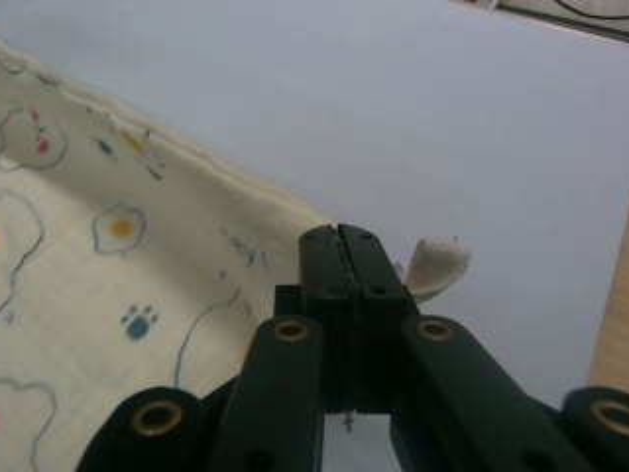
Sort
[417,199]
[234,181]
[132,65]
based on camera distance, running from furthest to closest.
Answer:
[132,65], [417,199], [234,181]

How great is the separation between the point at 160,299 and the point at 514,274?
163 mm

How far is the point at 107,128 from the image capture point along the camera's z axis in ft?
0.673

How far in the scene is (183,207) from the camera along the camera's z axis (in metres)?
0.206

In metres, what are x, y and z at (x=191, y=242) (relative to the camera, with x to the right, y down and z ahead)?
(-0.059, 0.003, 0.203)

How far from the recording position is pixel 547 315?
191 mm

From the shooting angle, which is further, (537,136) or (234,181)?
(537,136)

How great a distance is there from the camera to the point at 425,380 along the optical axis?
2.49 inches

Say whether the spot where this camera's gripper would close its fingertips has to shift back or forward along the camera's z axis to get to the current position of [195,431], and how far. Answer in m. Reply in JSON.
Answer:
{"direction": "back", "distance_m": 0.059}

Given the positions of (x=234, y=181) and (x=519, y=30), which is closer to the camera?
(x=234, y=181)

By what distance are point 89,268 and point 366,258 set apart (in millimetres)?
158

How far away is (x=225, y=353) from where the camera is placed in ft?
0.584

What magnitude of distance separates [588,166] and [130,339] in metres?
0.250

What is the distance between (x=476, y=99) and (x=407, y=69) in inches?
1.91

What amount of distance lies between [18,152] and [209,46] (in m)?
0.142

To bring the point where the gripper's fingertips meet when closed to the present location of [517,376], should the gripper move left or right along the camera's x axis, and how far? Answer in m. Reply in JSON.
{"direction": "right", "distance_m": 0.078}

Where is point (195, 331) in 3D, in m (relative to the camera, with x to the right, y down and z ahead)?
(-0.052, 0.041, 0.183)

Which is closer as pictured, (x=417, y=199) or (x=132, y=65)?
(x=417, y=199)

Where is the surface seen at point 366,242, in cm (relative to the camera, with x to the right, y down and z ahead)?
(1.3, 0.2, 11.1)

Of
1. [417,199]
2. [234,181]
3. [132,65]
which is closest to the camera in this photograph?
[234,181]

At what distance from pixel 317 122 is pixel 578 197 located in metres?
0.146

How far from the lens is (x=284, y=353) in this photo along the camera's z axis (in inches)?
2.61

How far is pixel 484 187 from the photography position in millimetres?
228

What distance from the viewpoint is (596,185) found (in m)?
0.230

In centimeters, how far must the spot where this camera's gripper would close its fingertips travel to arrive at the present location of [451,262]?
5.3

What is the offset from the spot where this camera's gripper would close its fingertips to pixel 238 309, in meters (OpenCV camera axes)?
(-0.038, 0.026, 0.074)

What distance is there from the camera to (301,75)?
0.278 meters
